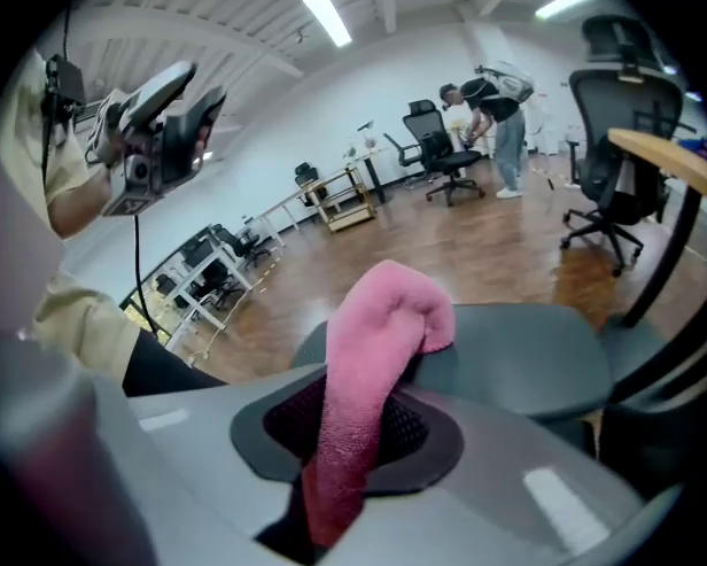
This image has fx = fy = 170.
farther from camera (the point at (x=204, y=234) vs the point at (x=371, y=198)): the point at (x=204, y=234)
excess range of the point at (x=472, y=208) relative to the point at (x=442, y=269): 1.1 feet
line length the point at (x=262, y=241) to the point at (x=371, y=198): 10.7 feet
which nearer the point at (x=262, y=241) vs the point at (x=241, y=184): the point at (x=241, y=184)
the point at (x=267, y=246) observed depth: 12.8 feet
